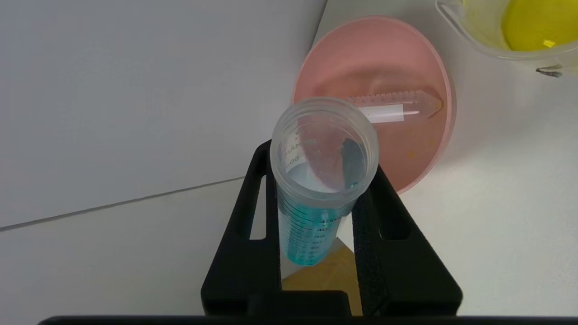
The z-distance from the camera to the surface at (111, 197) is 291 millimeters.
The surface at (64, 226) appears at a camera distance of 275 millimeters.
Of the surface at (67, 176) and the surface at (557, 204), the shallower in depth is the surface at (557, 204).
